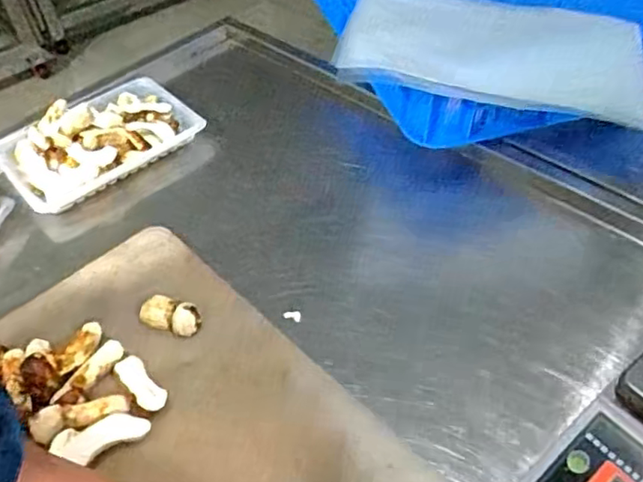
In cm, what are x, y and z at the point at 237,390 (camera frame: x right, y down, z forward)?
(-6.8, 12.1, 48.3)

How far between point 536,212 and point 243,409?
348 mm

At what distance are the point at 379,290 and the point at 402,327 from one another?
4.7 cm

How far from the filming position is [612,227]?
1.889 ft

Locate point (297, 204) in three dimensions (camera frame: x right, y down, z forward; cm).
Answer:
(-2.5, -3.9, 64.1)

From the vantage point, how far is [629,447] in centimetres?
37.0

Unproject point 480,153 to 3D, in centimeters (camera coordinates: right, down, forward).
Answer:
(16.8, -9.3, 63.4)

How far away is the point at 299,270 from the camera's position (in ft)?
1.887

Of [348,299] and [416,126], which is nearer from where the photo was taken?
[348,299]

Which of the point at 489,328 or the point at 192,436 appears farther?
the point at 489,328

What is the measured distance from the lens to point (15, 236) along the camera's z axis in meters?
0.642

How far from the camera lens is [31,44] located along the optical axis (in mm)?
1703

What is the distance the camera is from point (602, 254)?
56.1cm

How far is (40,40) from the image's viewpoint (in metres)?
1.693

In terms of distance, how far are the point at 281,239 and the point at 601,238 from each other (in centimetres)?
31.0

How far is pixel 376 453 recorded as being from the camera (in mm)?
441

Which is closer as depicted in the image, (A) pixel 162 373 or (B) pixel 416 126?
(A) pixel 162 373

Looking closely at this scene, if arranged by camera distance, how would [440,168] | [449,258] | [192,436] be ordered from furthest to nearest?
[440,168] > [449,258] > [192,436]

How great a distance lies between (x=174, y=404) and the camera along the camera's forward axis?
47.1 centimetres

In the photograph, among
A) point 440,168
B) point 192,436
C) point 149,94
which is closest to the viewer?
point 192,436

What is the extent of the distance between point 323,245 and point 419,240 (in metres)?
0.096

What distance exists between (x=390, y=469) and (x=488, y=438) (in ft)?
0.261

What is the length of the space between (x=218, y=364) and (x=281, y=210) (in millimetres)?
199
